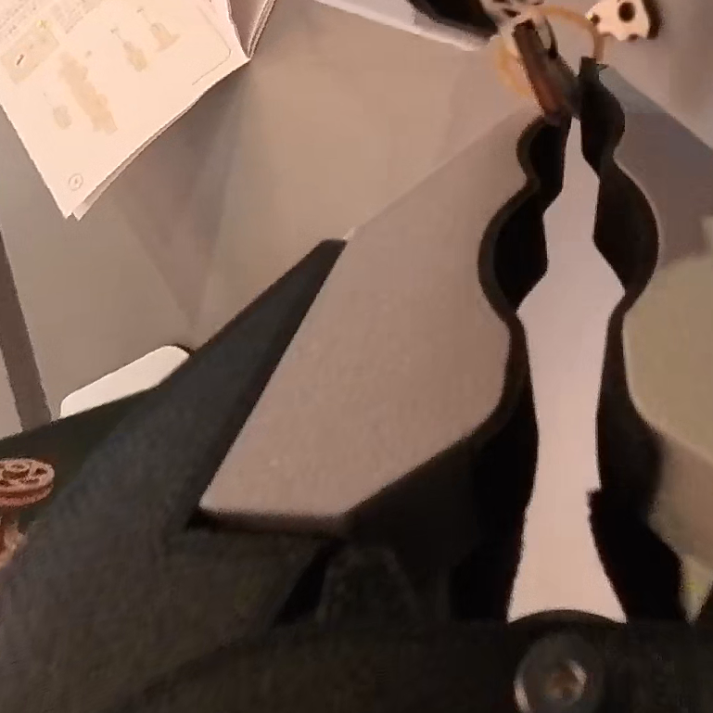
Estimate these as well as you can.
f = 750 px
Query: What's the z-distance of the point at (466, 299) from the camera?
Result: Maybe 8.6 cm.
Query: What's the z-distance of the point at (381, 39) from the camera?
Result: Maybe 22.4 cm.
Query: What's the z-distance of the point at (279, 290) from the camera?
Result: Maybe 9.2 cm.
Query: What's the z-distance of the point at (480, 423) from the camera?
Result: Maybe 7.4 cm.
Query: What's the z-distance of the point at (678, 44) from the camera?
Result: Maybe 15.0 cm.
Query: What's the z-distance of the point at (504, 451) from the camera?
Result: Maybe 7.6 cm.
